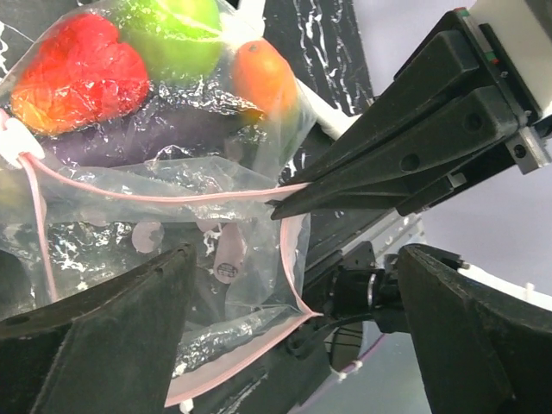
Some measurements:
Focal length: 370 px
### How far would the fingers have to move in a straight line to touch the red fruit at (x=83, y=82) in inches?
6.3 in.

### What lateral offset do the fingertips have to make up to be aligned with the green apple at (x=169, y=28) in inches?
3.2 in to the left.

### How far away does the green apple at (x=169, y=28) sit from the point where this was shot in inches?
9.3 in.

